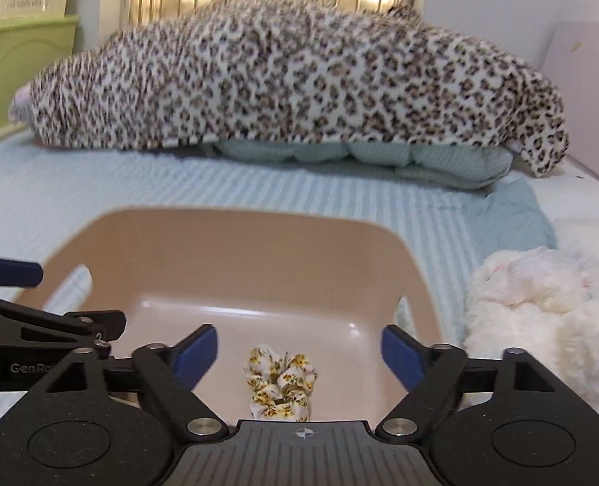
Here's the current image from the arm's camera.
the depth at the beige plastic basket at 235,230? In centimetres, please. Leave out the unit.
30.7

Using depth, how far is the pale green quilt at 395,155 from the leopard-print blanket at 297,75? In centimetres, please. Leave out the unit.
27.1

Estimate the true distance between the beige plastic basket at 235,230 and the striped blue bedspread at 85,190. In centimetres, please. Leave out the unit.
44.3

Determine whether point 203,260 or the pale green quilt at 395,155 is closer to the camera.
point 203,260

